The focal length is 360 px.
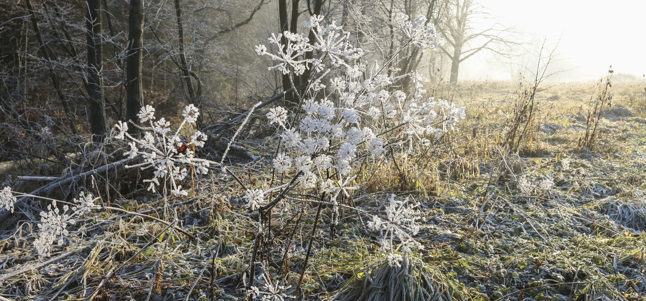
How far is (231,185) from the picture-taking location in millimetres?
3561

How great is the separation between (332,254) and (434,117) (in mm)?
1152

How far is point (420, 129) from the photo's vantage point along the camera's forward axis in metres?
2.00

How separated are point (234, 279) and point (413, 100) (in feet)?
5.23

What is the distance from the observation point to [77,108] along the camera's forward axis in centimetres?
957

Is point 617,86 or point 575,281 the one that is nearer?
point 575,281

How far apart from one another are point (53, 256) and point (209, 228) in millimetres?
1144

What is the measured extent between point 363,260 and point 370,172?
1270 mm

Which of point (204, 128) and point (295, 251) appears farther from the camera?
point (204, 128)

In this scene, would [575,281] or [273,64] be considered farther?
[273,64]

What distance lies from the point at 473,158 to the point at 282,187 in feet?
10.4

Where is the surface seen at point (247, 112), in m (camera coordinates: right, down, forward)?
(-0.88, -0.44, 4.20)

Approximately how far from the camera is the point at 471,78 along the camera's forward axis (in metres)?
23.4

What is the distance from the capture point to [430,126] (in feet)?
6.87

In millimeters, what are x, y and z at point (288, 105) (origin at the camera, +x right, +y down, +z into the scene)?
(-570, -733, 5855)

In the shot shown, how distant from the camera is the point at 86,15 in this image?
6.32 metres

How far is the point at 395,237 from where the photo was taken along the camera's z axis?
8.75 feet

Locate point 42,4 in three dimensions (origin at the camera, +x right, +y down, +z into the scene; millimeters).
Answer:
(-4622, -2413, 5934)

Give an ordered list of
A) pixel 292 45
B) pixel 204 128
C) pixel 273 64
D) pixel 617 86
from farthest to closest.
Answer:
pixel 617 86 > pixel 273 64 > pixel 204 128 > pixel 292 45

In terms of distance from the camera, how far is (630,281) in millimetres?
2170

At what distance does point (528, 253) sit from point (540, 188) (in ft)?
3.60

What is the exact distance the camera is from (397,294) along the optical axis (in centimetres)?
195

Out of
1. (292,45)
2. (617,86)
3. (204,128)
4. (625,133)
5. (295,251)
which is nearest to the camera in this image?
(292,45)
